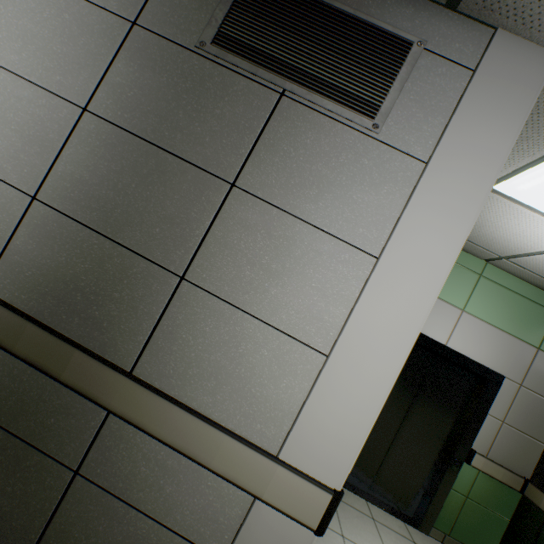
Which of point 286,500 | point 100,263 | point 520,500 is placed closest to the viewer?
point 286,500

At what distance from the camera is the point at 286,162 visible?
1255 mm

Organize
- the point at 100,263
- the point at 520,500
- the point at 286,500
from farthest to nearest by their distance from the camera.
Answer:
the point at 520,500, the point at 100,263, the point at 286,500

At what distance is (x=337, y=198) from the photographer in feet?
4.06

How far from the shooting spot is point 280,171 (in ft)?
4.11

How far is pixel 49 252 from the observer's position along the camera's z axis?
127 cm

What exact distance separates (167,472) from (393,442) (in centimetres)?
329

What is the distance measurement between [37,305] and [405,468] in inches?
166

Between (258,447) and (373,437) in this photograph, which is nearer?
(258,447)

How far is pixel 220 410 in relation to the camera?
1.20 meters

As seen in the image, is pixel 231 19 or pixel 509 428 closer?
pixel 231 19

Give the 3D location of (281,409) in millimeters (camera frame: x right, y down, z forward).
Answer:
(43, 600, 1188)

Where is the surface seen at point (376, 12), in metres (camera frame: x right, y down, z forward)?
(0.50, -1.23, 1.28)

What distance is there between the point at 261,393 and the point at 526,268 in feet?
11.6

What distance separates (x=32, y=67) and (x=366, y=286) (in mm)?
1913

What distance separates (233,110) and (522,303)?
13.4 feet

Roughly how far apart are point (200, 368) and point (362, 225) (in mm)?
968

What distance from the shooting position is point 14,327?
121cm

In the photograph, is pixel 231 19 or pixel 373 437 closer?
pixel 231 19

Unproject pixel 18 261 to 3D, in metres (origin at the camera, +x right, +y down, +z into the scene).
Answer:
(-1.19, -0.05, 1.27)

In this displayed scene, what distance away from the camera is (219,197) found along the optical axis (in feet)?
4.12

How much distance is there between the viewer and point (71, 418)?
1221mm

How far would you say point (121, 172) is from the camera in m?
1.28
